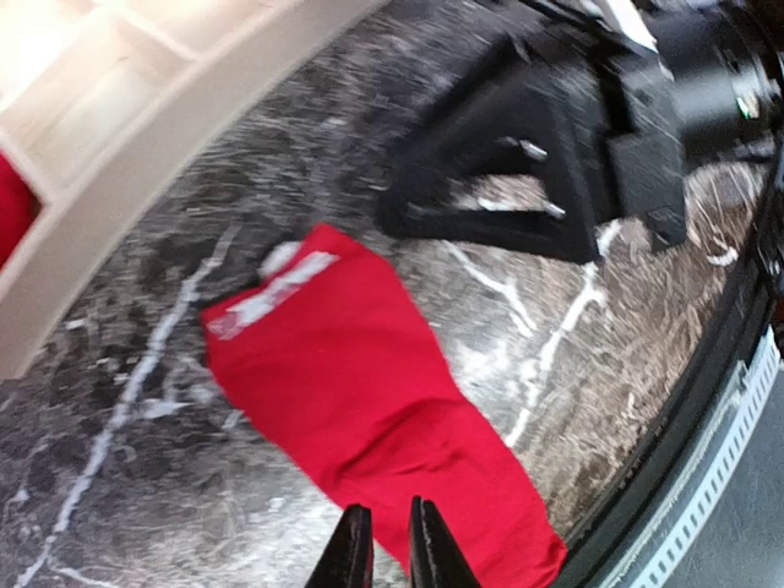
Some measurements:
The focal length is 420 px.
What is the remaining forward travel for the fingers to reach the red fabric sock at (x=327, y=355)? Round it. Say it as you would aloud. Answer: Eight centimetres.
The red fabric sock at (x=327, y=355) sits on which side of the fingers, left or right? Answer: Left.
